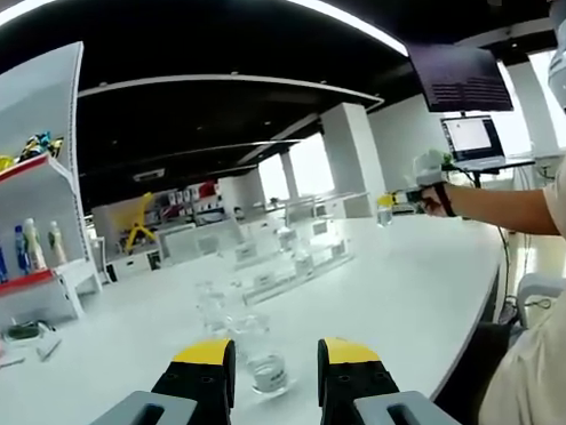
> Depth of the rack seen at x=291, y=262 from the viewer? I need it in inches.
22.2 inches
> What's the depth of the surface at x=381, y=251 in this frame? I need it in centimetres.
62.9 centimetres
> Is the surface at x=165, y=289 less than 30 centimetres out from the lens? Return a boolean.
false
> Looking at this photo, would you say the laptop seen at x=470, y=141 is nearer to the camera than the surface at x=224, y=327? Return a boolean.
false
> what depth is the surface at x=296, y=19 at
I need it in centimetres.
219.1 centimetres
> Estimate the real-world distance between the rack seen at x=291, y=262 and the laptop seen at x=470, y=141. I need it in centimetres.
103.0 centimetres
